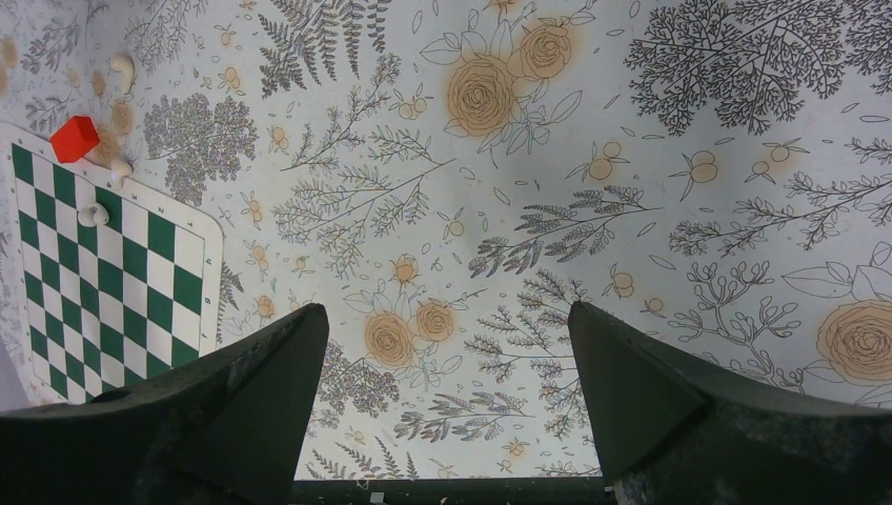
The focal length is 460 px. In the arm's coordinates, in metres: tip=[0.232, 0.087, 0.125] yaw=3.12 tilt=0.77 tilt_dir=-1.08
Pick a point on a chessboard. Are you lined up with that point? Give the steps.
Chessboard: pixel (119, 279)
Going straight down, the gripper lands at: (545, 246)
Offset right in the picture ~ -0.422 m
Offset up in the picture ~ -0.065 m
Picture right, in the arm's axes = (cos(yaw), sin(yaw)) = (cos(3.12), sin(3.12)) = (-1.000, 0.022)
Picture up, in the arm's axes = (-sin(yaw), cos(yaw)) = (-0.022, -1.000)
Move = offset right * picture right + offset up * picture up = -0.422 * (-1.000, 0.022) + (-0.065) * (-0.022, -1.000) = (0.423, 0.056) m
New position = tip + move = (0.232, 0.087) + (0.423, 0.056) = (0.655, 0.143) m
Length of the move = sqrt(0.423**2 + 0.056**2) = 0.427 m
Lined up (within 0.02 m)? 0.427 >= 0.02, so no
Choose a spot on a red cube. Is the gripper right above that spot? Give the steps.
Red cube: pixel (76, 139)
Going straight down, the gripper lands at: (545, 246)
Offset right in the picture ~ -0.426 m
Offset up in the picture ~ 0.069 m
Picture right, in the arm's axes = (cos(yaw), sin(yaw)) = (cos(3.12), sin(3.12)) = (-1.000, 0.022)
Picture up, in the arm's axes = (-sin(yaw), cos(yaw)) = (-0.022, -1.000)
Move = offset right * picture right + offset up * picture up = -0.426 * (-1.000, 0.022) + 0.069 * (-0.022, -1.000) = (0.424, -0.078) m
New position = tip + move = (0.232, 0.087) + (0.424, -0.078) = (0.656, 0.009) m
Length of the move = sqrt(0.424**2 + (-0.078)**2) = 0.431 m
Lined up (within 0.02 m)? 0.431 >= 0.02, so no
